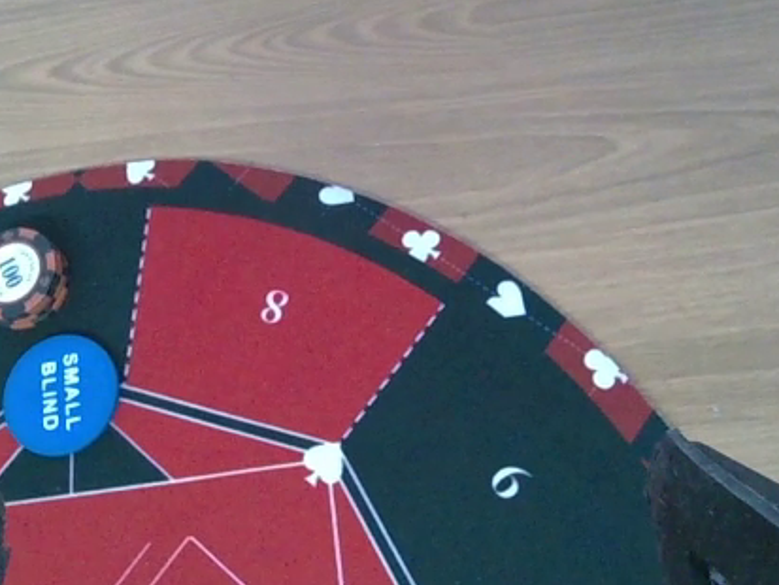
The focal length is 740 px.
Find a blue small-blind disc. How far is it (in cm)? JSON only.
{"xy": [61, 389], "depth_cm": 29.7}
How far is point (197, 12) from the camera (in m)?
0.37
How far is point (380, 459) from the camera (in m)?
0.27
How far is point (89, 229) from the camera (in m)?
0.33
